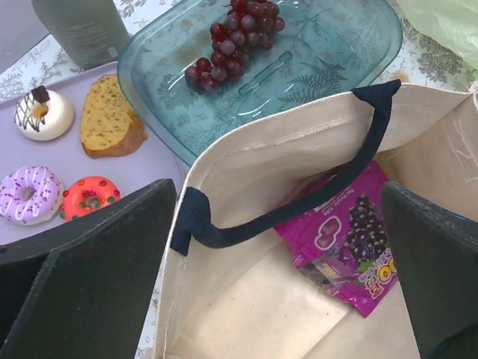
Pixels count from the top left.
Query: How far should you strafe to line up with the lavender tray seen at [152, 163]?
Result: Left: 16.7 centimetres.
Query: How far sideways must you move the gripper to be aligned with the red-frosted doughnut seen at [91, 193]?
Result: Left: 22.4 centimetres.
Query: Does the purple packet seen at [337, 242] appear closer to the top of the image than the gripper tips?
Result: No.
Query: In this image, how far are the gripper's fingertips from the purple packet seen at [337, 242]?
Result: 26.4 centimetres.
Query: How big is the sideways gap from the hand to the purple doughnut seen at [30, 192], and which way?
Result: Left: 30.1 centimetres.
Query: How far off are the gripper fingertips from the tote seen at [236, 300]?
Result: 32.2 centimetres.
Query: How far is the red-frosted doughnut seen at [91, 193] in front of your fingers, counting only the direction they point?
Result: 14.0 centimetres.
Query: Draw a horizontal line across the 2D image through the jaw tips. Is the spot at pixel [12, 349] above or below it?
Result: Below.
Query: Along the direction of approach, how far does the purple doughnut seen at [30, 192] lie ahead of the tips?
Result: 14.3 centimetres.
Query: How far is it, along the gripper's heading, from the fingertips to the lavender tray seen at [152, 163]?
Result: 19.6 centimetres.
